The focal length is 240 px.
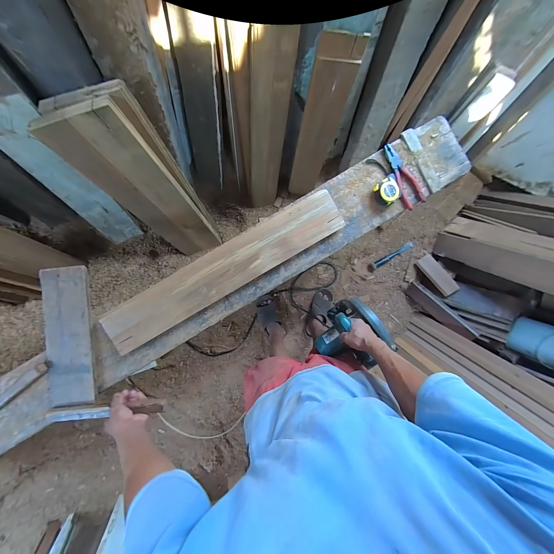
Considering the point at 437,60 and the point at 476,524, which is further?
the point at 437,60

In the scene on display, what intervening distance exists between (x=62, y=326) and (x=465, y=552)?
2.700 ft

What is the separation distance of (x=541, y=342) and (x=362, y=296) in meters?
0.726

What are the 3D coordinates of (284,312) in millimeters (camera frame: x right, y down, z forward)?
(40, 191, 1269)

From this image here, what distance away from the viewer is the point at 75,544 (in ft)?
3.683

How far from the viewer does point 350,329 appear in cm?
66.2

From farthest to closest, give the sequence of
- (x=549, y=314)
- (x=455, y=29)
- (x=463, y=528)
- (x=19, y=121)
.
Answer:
1. (x=549, y=314)
2. (x=455, y=29)
3. (x=19, y=121)
4. (x=463, y=528)

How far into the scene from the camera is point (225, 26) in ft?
1.749

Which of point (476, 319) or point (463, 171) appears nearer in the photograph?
point (463, 171)

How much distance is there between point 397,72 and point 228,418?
1.610 m

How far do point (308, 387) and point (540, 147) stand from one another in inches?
51.66

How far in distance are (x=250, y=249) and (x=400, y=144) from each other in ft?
1.681

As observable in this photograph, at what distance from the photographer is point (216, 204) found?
1.072m

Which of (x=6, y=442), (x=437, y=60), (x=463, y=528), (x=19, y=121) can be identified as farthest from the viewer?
(x=437, y=60)

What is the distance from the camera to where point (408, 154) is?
66.5 cm

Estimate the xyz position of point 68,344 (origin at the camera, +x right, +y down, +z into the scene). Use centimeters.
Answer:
(-54.8, 17.8, 61.8)

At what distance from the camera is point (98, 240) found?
977mm

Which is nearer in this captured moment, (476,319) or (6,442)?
(6,442)

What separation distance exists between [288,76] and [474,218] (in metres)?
1.123

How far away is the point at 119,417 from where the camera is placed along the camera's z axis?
1.726ft

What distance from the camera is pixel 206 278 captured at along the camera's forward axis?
23.98 inches

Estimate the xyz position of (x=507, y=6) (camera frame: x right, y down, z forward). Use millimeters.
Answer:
(613, -719, 625)

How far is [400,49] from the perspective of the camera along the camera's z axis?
2.228ft
